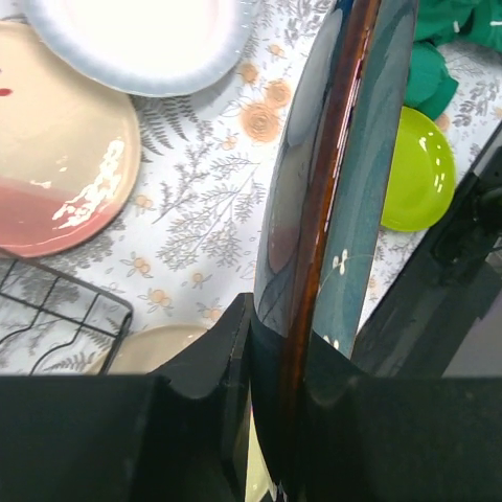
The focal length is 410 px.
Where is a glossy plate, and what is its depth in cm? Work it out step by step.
Location: (146, 47)
Edge pixels: (50, 48), (243, 48)
Size in the image = 243 - 50 = 193 px
Actual size ~ 17.3 cm
Depth = focal length * actual size / size in the image = 410 * 17.3 / 193 = 36.8 cm
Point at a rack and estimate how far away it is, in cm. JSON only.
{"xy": [19, 316], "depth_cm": 35.7}
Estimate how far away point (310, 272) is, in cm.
9.1
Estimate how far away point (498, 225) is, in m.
0.499
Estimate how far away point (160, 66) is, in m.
0.390
